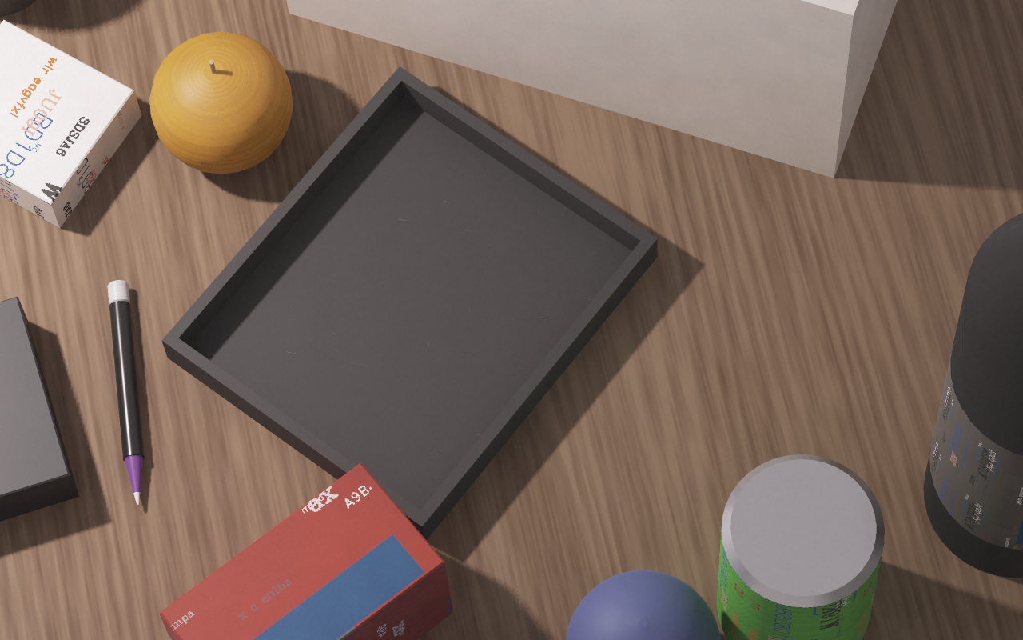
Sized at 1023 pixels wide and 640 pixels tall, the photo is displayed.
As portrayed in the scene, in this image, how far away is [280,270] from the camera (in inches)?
65.93

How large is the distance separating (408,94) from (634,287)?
0.514ft

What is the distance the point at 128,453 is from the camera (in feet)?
5.345

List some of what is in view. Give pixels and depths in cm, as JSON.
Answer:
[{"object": "can", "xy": [799, 553], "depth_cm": 149.0}, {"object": "pen", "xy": [126, 382], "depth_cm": 164.4}]

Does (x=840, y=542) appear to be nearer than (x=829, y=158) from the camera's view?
Yes

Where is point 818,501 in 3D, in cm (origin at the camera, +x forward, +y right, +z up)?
(150.0, 14.0, -8.2)

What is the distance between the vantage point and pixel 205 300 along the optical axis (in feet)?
5.407

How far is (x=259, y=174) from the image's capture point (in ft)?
5.579

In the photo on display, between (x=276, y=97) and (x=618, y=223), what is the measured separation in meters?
0.184

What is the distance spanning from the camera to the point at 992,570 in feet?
5.226

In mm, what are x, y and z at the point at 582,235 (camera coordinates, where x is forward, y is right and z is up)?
(1676, 36, 43)

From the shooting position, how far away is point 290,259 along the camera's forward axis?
167.7 centimetres

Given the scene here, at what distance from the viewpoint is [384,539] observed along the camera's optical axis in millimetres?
1539

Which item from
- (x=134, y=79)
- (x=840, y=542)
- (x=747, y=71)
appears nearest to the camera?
(x=840, y=542)

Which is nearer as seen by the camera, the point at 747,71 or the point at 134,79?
the point at 747,71

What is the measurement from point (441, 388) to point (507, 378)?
33 millimetres

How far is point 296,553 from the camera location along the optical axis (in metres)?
1.538
